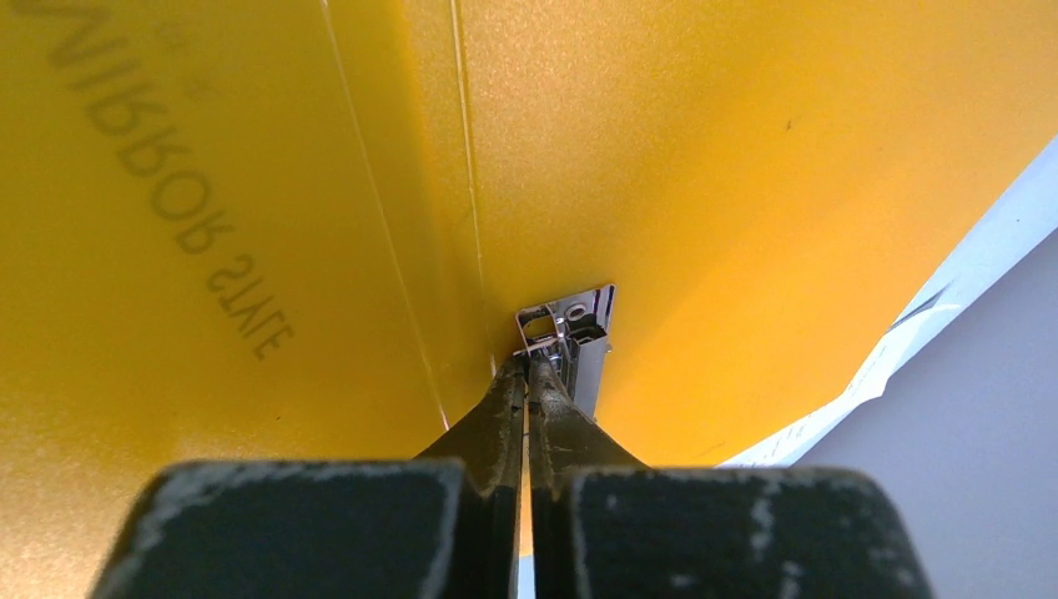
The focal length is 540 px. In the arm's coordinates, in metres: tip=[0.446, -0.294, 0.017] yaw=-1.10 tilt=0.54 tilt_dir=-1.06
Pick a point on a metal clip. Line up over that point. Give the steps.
Metal clip: pixel (563, 325)
Where the gripper would land: (527, 368)
Error right in the image ~ 0.009 m
Error up in the image ~ 0.019 m
Image right, in the arm's axes = (cos(yaw), sin(yaw)) = (cos(-1.10), sin(-1.10)) = (0.454, -0.891)
Image up, in the arm's axes = (-sin(yaw), cos(yaw)) = (0.891, 0.454)
Move = error right * image right + error up * image up = 0.009 * (0.454, -0.891) + 0.019 * (0.891, 0.454) = (0.021, 0.001) m
Target = tip + move = (0.446, -0.294) + (0.021, 0.001) = (0.467, -0.293) m
Distance to move = sqrt(0.021**2 + 0.001**2) = 0.021 m
Lined up to begin with (within 0.02 m)? 0.021 >= 0.02, so no
